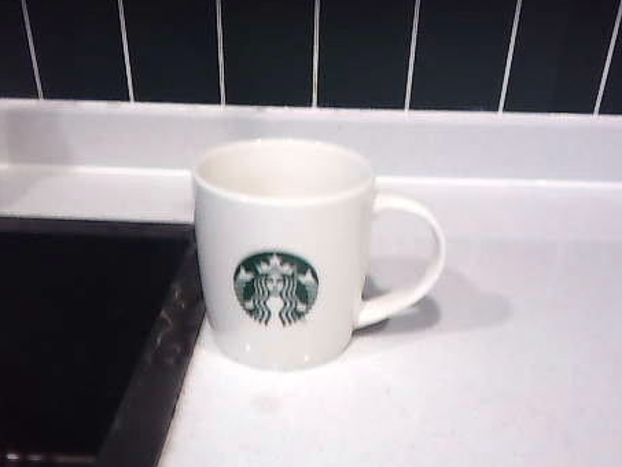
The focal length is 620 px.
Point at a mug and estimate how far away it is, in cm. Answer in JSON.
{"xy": [286, 252], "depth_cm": 26.5}
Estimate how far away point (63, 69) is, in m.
0.517
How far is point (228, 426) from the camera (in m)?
0.275
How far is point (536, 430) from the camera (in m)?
0.275
